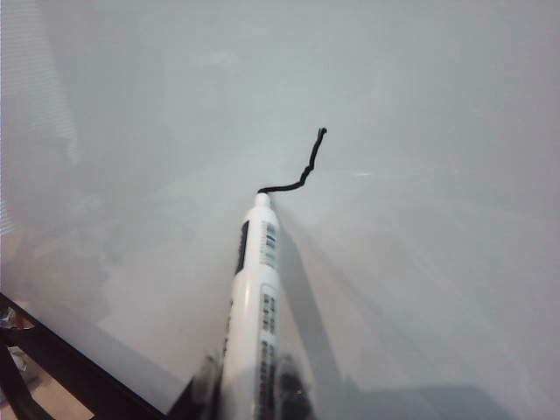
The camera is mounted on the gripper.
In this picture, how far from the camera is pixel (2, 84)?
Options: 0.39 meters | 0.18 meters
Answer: 0.39 meters
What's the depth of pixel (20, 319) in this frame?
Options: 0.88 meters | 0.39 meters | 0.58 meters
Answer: 0.58 meters
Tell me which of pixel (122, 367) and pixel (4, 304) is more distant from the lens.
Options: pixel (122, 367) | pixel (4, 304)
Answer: pixel (4, 304)
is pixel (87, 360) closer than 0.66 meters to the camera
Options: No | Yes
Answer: Yes
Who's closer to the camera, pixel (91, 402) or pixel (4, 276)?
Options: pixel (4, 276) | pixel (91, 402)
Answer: pixel (91, 402)
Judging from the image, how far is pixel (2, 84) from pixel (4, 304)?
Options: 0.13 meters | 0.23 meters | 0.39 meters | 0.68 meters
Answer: 0.39 meters
